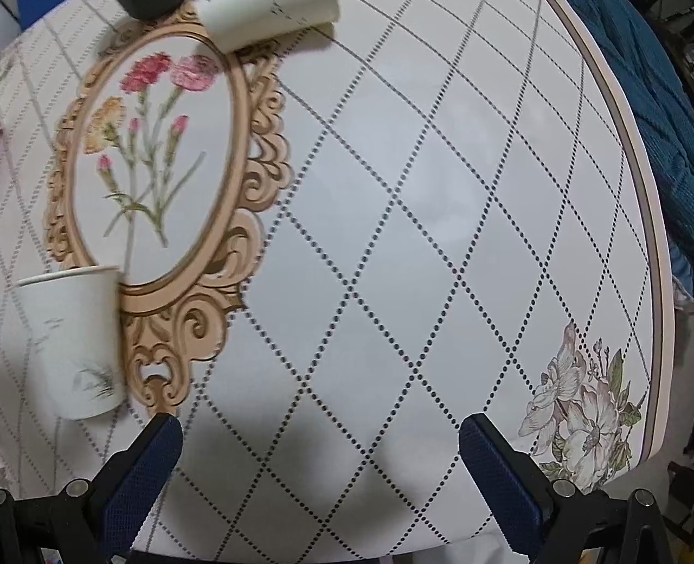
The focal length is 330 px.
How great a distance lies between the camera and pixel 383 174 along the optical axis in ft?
0.690

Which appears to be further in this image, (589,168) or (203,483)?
(589,168)

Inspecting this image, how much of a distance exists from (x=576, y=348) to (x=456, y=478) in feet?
0.435

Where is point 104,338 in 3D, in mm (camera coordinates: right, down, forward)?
(-158, 33, 175)

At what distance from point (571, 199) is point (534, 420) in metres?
0.171

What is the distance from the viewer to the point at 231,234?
0.205 m

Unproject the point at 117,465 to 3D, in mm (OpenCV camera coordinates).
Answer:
(-62, 48, 64)

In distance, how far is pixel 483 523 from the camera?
0.196 meters

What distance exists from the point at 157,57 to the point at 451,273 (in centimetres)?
30.2

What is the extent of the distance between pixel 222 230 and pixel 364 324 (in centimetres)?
10.9

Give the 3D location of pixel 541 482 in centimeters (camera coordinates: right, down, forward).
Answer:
(5.2, 4.9, 6.4)

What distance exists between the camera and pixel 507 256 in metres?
0.210

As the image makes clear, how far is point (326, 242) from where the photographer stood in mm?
207

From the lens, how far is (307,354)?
202 mm

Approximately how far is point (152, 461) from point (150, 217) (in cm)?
18.1

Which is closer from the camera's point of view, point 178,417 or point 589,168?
point 178,417

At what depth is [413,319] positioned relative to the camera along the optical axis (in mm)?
205

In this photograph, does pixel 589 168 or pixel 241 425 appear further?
pixel 589 168

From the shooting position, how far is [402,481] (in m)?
0.198

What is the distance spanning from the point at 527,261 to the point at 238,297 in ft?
0.645

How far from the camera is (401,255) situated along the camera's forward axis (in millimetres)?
207
